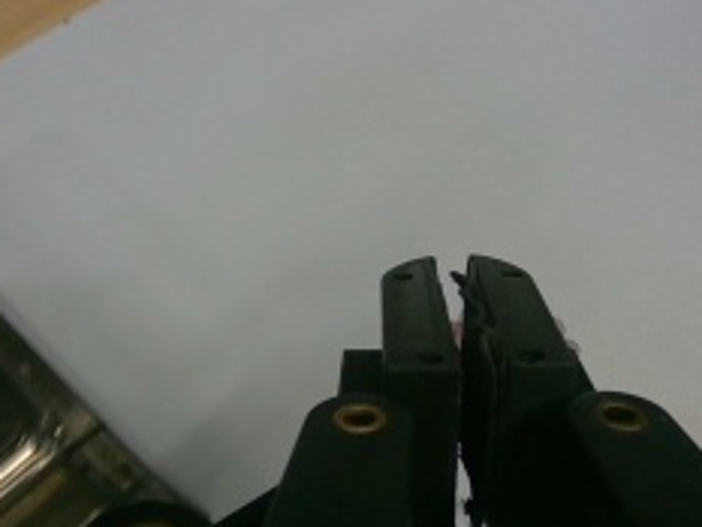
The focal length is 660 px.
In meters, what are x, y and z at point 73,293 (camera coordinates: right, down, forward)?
(-0.108, 0.012, 0.261)

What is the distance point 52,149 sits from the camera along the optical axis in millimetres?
297

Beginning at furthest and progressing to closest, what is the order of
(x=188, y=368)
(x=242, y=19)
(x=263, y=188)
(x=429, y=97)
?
1. (x=242, y=19)
2. (x=429, y=97)
3. (x=263, y=188)
4. (x=188, y=368)

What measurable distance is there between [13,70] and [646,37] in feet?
1.016

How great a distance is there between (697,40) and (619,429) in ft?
1.059

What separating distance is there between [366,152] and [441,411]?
0.740 ft

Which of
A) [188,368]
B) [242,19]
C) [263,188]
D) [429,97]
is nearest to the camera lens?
[188,368]

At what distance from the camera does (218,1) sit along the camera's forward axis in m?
0.343

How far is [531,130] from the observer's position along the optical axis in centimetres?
29.9

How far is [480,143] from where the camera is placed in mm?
296

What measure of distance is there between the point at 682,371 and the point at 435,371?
0.201 metres

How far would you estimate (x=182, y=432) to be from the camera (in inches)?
9.17

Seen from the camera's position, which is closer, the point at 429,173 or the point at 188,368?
the point at 188,368

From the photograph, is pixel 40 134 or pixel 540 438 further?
pixel 40 134

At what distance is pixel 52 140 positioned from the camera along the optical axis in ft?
0.983

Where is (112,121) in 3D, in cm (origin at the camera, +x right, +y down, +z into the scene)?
(-10.7, -6.4, 30.4)

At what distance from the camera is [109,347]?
9.81 inches

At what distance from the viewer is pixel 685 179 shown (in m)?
0.285

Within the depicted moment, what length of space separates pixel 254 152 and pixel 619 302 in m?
0.168

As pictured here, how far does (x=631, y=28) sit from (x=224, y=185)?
22.0 centimetres

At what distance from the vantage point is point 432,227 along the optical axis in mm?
274

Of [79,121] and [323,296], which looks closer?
[323,296]

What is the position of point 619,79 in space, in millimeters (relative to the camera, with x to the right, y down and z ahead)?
(130, -89, 314)
